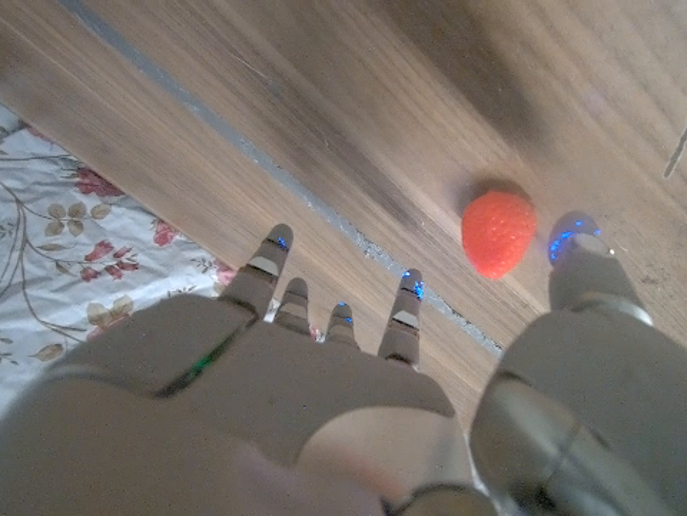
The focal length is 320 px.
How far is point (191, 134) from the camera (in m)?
0.27
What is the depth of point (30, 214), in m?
0.38
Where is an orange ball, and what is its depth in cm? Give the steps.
Pixel: (500, 220)
Edge pixels: (464, 215), (525, 249)
Size in pixels = sqrt((525 - 464)**2 + (249 - 215)**2) = 70 px
Real size ~ 3.6 cm
Depth = focal length * real size / size in pixels = 320 * 3.6 / 70 = 16.5 cm
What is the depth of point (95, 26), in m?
0.23
